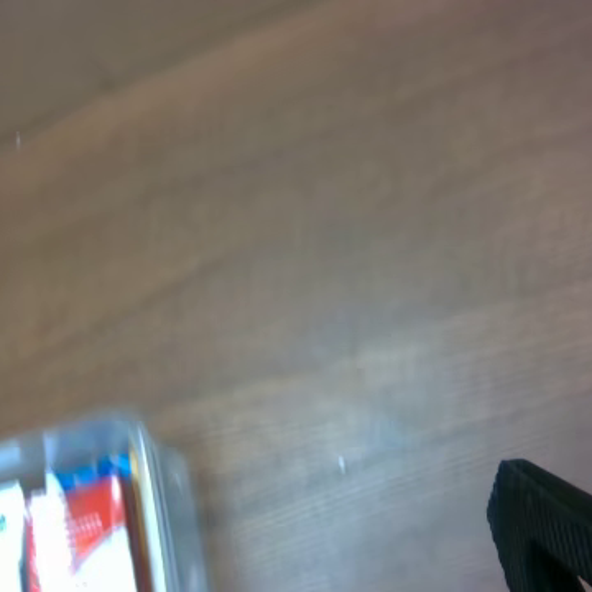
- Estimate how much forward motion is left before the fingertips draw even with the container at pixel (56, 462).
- 244 mm
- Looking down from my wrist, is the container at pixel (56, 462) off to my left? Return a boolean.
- true
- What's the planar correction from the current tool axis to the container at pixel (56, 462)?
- 133 mm left; 216 mm down
